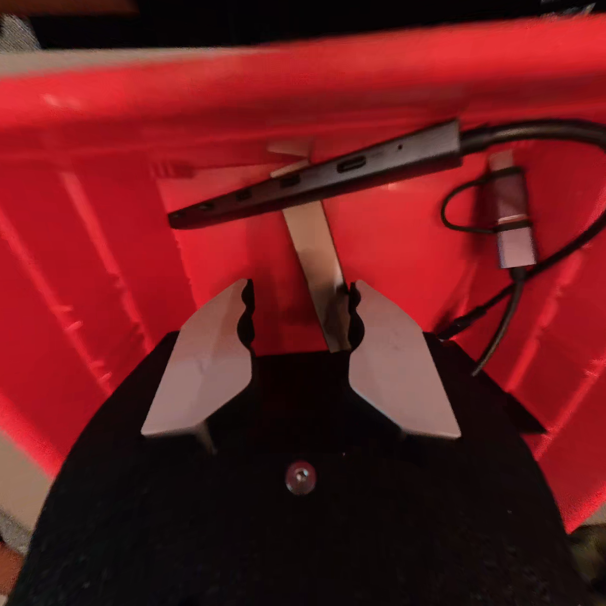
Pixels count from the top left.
From where this photo was taken, how far away is the surface at [37, 555]? 43 millimeters
what is distance of the surface at [56, 396] to the camera 79 millimeters
For this image, determine the depth of the surface at [108, 222]. 99 millimeters
Is the camera more than 70 millimeters away from the surface at [139, 210]? (yes/no) yes
How far back from the lens is the surface at [552, 73]? 41 millimeters
Under 180 millimeters from the camera, the surface at [176, 295]? (yes/no) yes
is the surface at [562, 44] further away than 80 millimeters from cam
(yes/no) no
